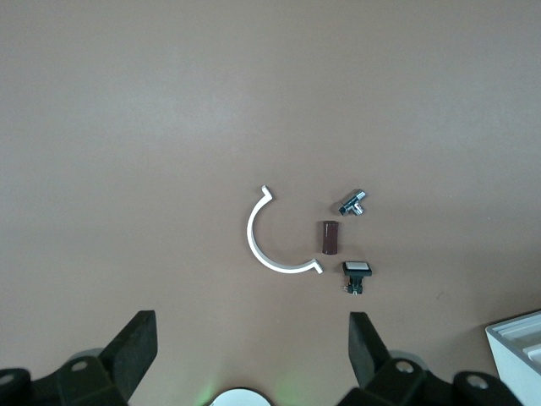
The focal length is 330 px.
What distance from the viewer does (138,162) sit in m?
0.64

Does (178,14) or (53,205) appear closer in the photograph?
(178,14)

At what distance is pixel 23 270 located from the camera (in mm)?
690

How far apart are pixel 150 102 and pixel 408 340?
0.70m

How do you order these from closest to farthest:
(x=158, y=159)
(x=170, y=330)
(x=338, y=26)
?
(x=338, y=26), (x=158, y=159), (x=170, y=330)

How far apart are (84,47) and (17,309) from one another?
0.57m

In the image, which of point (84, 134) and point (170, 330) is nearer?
point (84, 134)

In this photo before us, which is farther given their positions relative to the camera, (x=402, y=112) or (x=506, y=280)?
(x=506, y=280)

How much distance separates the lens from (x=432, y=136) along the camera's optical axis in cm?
59.9

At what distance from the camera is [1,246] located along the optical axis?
68.4 cm

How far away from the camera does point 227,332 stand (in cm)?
68.8

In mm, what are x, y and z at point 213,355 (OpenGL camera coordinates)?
(-128, -320, -699)

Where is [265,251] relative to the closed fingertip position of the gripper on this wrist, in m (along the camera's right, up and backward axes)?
(-0.004, -0.027, -0.489)

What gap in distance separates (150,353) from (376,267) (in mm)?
568

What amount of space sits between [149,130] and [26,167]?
0.27 m

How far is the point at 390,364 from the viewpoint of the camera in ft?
0.35

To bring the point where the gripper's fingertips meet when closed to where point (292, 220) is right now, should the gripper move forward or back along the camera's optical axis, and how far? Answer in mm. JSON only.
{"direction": "forward", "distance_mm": 475}

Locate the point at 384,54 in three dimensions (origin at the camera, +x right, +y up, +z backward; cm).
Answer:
(19.8, 27.1, -58.0)

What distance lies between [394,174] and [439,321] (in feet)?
1.04

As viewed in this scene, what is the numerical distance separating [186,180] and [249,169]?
4.98 inches

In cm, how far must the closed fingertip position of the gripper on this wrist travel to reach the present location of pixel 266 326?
54.9

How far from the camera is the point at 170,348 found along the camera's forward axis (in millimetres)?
702

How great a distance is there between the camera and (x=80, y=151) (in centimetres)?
64.1

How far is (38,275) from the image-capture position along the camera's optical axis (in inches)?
27.18

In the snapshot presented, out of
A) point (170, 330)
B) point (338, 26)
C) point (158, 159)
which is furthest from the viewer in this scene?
point (170, 330)

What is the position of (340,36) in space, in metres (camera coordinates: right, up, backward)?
(0.119, 0.302, -0.580)

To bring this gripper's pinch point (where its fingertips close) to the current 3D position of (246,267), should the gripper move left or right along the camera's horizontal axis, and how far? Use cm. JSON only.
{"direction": "left", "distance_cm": 4.4}
